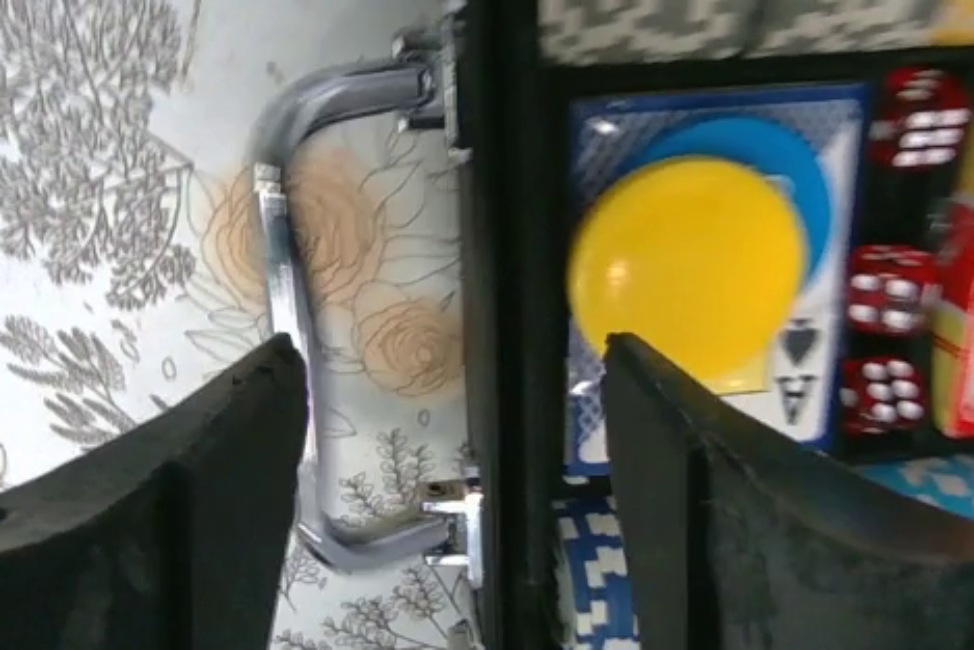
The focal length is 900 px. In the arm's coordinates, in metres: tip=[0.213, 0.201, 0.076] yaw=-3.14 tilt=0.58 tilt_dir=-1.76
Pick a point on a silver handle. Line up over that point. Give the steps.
Silver handle: pixel (372, 88)
Spot straight below the gripper: (420, 224)
Gap right in the picture ≈ -0.011 m
Gap up in the picture ≈ 0.033 m
Picture right, in the arm's axes = (cos(yaw), sin(yaw)) = (cos(-3.14), sin(-3.14)) = (-1.000, -0.002)
Picture up, in the arm's axes = (-sin(yaw), cos(yaw)) = (0.002, -1.000)
Move = gap right * picture right + gap up * picture up = -0.011 * (-1.000, -0.002) + 0.033 * (0.002, -1.000) = (0.011, -0.033) m
Goal = tip + move = (0.213, 0.201) + (0.011, -0.033) = (0.224, 0.168) m
Length of the move = sqrt(0.011^2 + (-0.033)^2) = 0.035 m
Lined up before the move (within 0.02 m)? 0.035 >= 0.02, so no
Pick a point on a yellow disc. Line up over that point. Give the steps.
Yellow disc: pixel (690, 254)
Spot straight below the gripper: (420, 224)
Gap right in the picture ≈ 0.052 m
Gap up in the picture ≈ 0.004 m
Picture right, in the arm's axes = (cos(yaw), sin(yaw)) = (cos(-3.14), sin(-3.14)) = (-1.000, -0.002)
Picture up, in the arm's axes = (-sin(yaw), cos(yaw)) = (0.002, -1.000)
Move = gap right * picture right + gap up * picture up = 0.052 * (-1.000, -0.002) + 0.004 * (0.002, -1.000) = (-0.052, -0.004) m
Goal = tip + move = (0.213, 0.201) + (-0.052, -0.004) = (0.161, 0.197) m
Length of the move = sqrt((-0.052)^2 + (-0.004)^2) = 0.052 m
Lined up before the move (within 0.02 m)? 0.052 >= 0.02, so no
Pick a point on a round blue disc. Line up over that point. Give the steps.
Round blue disc: pixel (744, 140)
Spot straight below the gripper: (420, 224)
Gap right in the picture ≈ 0.064 m
Gap up in the picture ≈ 0.026 m
Picture right, in the arm's axes = (cos(yaw), sin(yaw)) = (cos(-3.14), sin(-3.14)) = (-1.000, -0.002)
Picture up, in the arm's axes = (-sin(yaw), cos(yaw)) = (0.002, -1.000)
Move = gap right * picture right + gap up * picture up = 0.064 * (-1.000, -0.002) + 0.026 * (0.002, -1.000) = (-0.064, -0.026) m
Goal = tip + move = (0.213, 0.201) + (-0.064, -0.026) = (0.149, 0.175) m
Length of the move = sqrt((-0.064)^2 + (-0.026)^2) = 0.069 m
Lined up before the move (within 0.02 m)? 0.069 >= 0.02, so no
